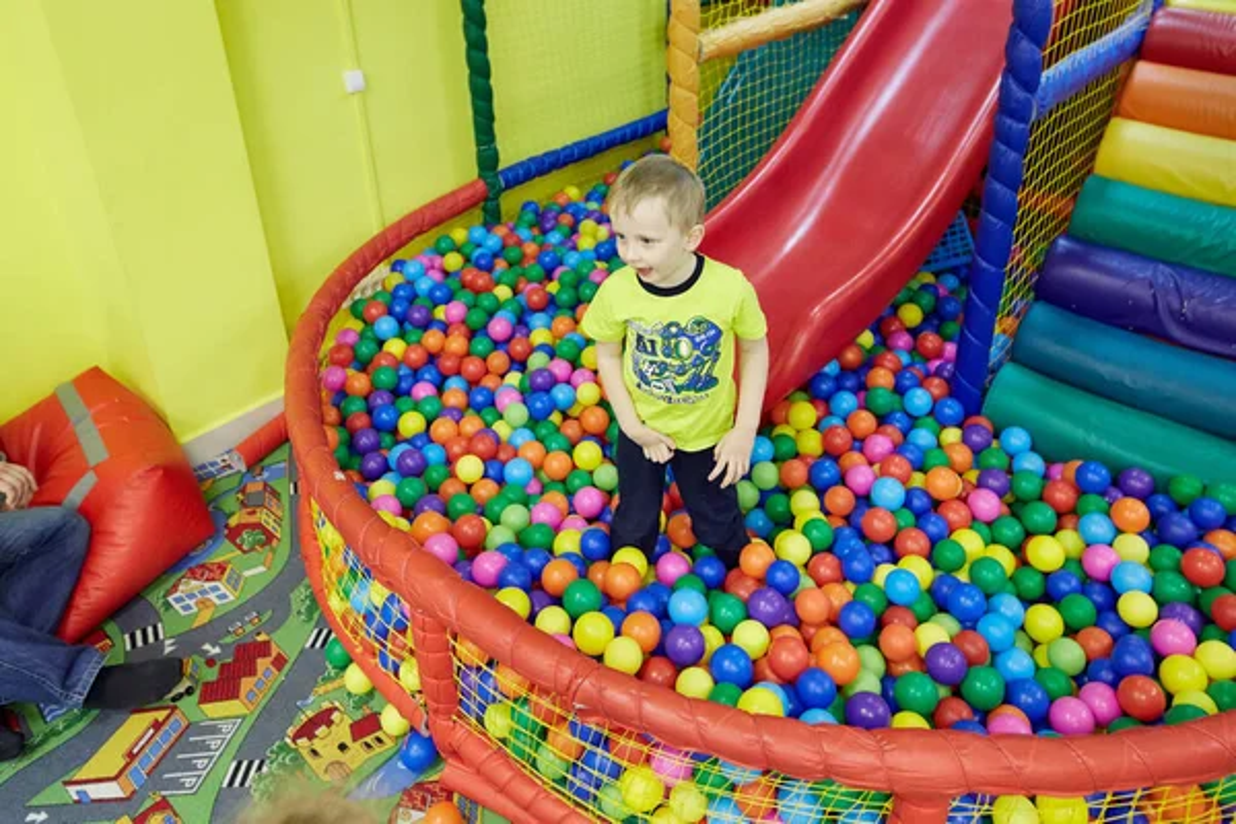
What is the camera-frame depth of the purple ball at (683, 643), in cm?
227.5
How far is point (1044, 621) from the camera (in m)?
2.426
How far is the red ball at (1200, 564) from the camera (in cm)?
248.4
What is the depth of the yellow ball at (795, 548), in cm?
262.5
